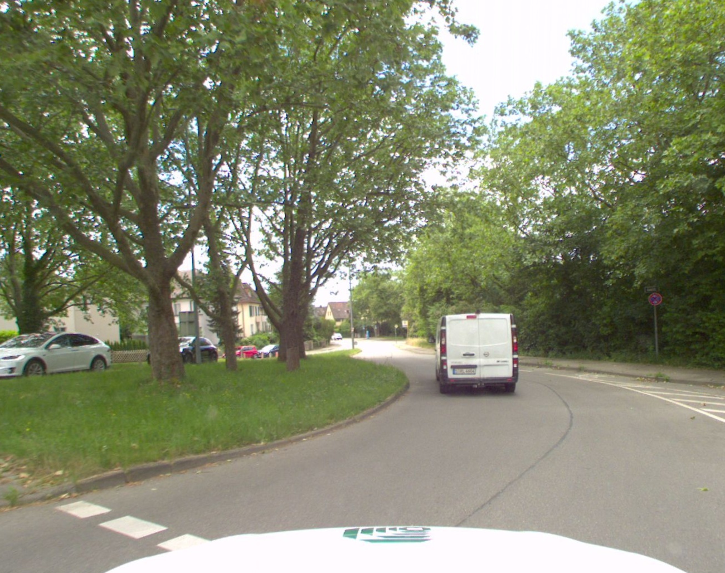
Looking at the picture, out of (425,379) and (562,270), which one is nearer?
(425,379)

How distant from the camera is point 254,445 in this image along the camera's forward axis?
22.8 feet

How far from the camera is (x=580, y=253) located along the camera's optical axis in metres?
22.8

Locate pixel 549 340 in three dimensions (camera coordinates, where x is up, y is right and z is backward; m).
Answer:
(-2.65, 9.23, -26.18)

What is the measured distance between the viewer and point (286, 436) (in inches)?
301

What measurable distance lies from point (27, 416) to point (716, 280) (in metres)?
18.4

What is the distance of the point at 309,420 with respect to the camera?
8.44m

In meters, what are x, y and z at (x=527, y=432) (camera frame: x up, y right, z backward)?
(-2.10, 2.40, -7.66)

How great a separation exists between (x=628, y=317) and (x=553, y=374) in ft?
18.0

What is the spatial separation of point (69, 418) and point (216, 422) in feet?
7.42

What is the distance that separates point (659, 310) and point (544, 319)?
7086 mm

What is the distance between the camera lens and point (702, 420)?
27.8ft

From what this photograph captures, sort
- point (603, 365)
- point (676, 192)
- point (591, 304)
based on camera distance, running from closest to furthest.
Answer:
point (676, 192)
point (603, 365)
point (591, 304)

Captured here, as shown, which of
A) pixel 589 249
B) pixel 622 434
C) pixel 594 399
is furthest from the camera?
pixel 589 249

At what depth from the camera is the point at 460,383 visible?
12.4 meters

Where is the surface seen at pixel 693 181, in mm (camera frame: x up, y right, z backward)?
(2651, 8576, -13904)

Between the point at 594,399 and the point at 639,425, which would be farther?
the point at 594,399

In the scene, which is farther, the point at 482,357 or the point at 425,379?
the point at 425,379

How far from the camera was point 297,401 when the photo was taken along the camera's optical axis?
32.3 feet

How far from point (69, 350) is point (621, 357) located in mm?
19765

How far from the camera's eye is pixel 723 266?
15.9 meters

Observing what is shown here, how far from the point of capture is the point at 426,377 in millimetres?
17414

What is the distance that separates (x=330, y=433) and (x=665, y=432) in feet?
15.9
